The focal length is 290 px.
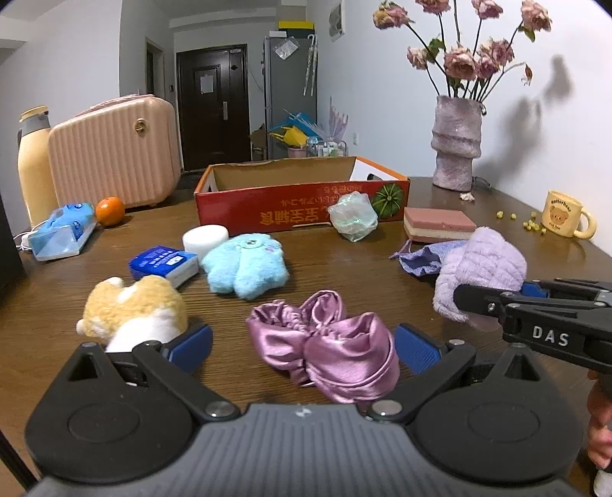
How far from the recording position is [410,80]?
1.103 m

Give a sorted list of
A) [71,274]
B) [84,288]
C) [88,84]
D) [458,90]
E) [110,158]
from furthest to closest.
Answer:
[88,84]
[458,90]
[110,158]
[71,274]
[84,288]

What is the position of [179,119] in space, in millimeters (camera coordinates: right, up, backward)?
(-2083, 2266, -4076)

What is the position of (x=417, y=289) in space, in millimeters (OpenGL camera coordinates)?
(123, -37, -292)

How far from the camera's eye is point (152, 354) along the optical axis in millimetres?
83

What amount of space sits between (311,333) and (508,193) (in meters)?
0.813

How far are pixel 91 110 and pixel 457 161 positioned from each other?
90.4 centimetres

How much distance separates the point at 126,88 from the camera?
209.6 centimetres

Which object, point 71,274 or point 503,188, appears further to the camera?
point 503,188

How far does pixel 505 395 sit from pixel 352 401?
12.0 centimetres

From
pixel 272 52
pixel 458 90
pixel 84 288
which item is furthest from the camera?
pixel 272 52

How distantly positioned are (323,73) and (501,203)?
8.338 ft

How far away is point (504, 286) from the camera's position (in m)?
0.161

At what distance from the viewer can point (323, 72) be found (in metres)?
2.447

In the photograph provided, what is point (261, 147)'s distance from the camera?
419.5 cm

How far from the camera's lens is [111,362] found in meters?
0.071

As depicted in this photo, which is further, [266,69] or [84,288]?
[266,69]

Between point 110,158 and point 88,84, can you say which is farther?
point 88,84

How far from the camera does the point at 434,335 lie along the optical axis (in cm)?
23.2

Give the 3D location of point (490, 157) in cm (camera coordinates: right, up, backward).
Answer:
(58.5, 30.7, -72.3)

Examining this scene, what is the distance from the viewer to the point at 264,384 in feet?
0.632

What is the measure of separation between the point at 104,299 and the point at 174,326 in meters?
0.071

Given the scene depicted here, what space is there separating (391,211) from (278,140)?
2632mm
